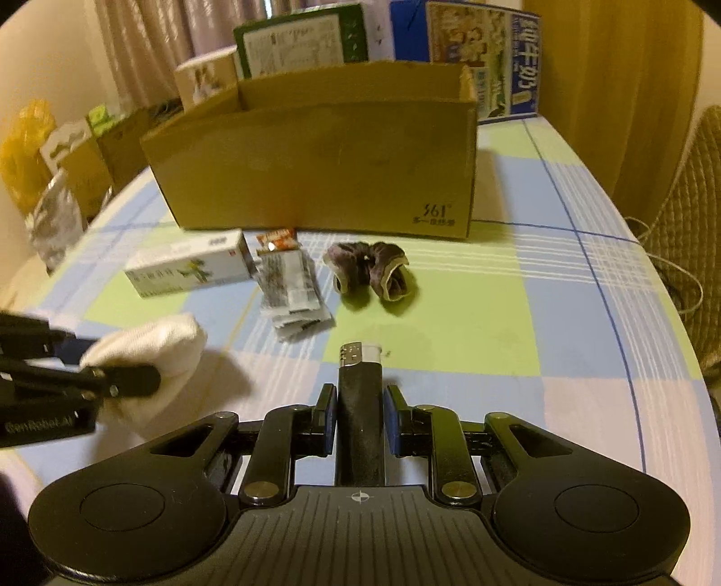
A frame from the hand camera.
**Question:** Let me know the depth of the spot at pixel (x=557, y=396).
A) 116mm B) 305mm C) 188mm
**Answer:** C

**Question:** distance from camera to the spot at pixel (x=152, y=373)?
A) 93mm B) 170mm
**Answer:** B

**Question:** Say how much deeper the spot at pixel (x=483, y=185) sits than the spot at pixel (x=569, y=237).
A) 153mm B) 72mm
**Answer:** B

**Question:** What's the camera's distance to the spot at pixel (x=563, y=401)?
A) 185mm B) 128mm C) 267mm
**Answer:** A

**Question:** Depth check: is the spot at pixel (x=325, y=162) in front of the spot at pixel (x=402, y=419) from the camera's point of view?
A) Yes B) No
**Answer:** B

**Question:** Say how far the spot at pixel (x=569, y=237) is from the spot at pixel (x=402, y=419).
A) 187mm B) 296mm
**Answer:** B

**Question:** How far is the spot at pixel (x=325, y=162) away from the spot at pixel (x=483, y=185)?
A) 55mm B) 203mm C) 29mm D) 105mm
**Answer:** B

